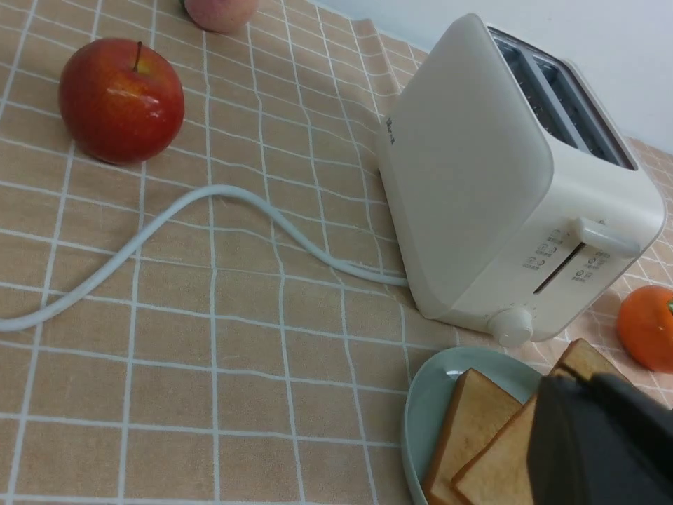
| the surface at 155,142 distance from lens (cm) | 41.5 |
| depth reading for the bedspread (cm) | not in the image |
| small orange fruit position in the image | 658,330 |
